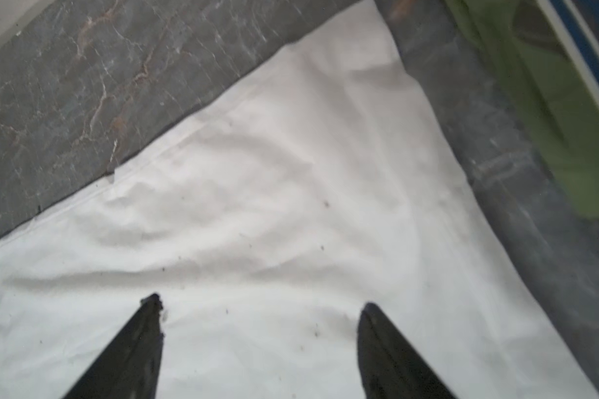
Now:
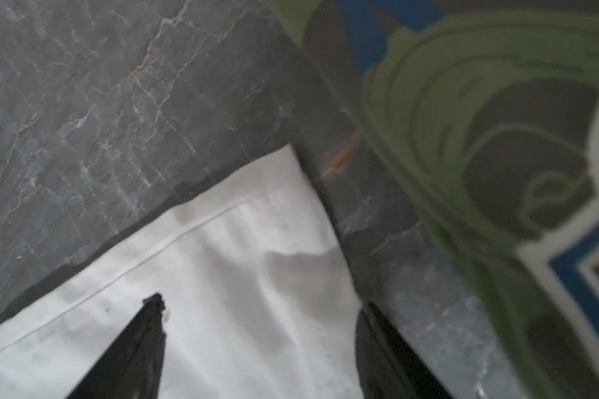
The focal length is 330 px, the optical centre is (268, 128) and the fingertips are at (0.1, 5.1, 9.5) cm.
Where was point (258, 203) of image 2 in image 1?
[346, 34]
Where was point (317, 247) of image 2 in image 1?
[385, 60]
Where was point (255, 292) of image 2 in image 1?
[341, 92]
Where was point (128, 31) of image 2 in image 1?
out of view
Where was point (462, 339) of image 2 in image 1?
[482, 110]
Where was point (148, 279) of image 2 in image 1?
[262, 98]
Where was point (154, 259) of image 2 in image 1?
[267, 84]
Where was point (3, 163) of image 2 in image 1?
[156, 40]
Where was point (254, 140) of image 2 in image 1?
[344, 0]
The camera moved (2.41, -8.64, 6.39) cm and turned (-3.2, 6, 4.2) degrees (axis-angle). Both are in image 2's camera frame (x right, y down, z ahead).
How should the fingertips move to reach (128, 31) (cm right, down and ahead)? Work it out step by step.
In image 1: out of view, so can't triangulate
Estimated depth ≈ 14.4 cm
Right of the camera ≈ -6.1 cm
Down from the camera ≈ -4.0 cm
From the fingertips = (right, down, depth) - fingertips = (-6.1, -4.0, 14.4) - (0.1, 5.1, 9.5) = (-6.2, -9.1, 4.9) cm
Would the fingertips close on that exact spot? no
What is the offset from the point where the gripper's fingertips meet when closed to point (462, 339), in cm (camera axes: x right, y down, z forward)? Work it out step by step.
In image 1: (482, 110)
Lens distortion: small
Corrected for the turn = (482, 110) rotated by (3.2, -6, -4.2) degrees = (435, 79)
Shift in y = 79 - 339 = -260 px
Pixels from centre = 79 - 128 = -49 px
Depth = (focal length · move down - pixels from centre · move ahead) / shift = (330 · (-8.64) - (-49) · 6.39) / (-260) = (-2851.2 - (-313.11)) / (-260) = -2538.09 / (-260) = 9.8 cm
Right of the camera ≈ 5.8 cm
Down from the camera ≈ 5.8 cm
From the fingertips = (right, down, depth) - fingertips = (5.8, 5.8, 9.8) - (0.1, 5.1, 9.5) = (5.7, 0.7, 0.3) cm
Would the fingertips close on that exact spot? no
